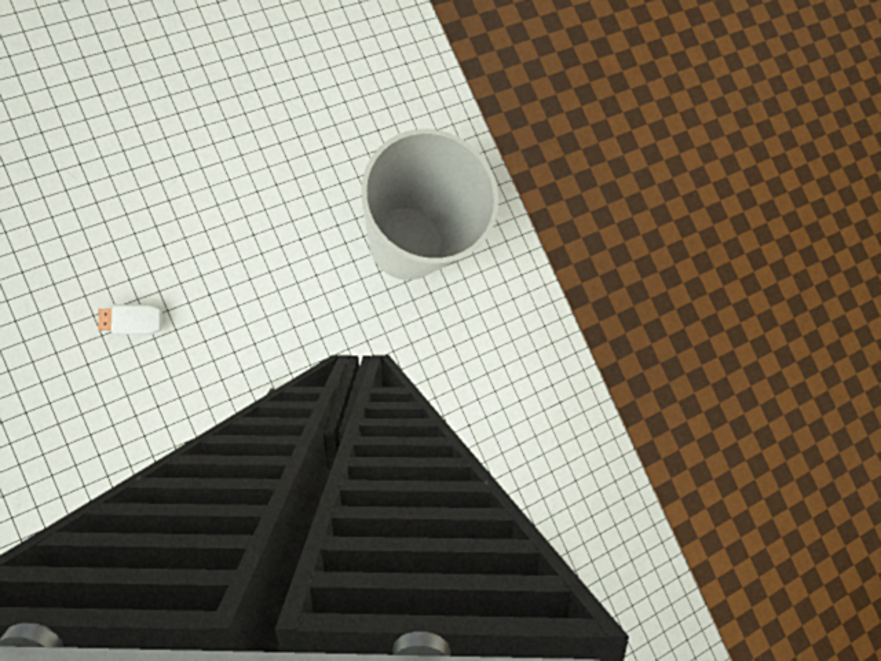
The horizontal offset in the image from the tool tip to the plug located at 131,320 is nineteen centimetres to the left.
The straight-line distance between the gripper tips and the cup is thirty-one centimetres.
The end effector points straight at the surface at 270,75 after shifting twelve centimetres to the left and four centimetres up.
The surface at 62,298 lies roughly thirty-four centimetres from the fingertips.
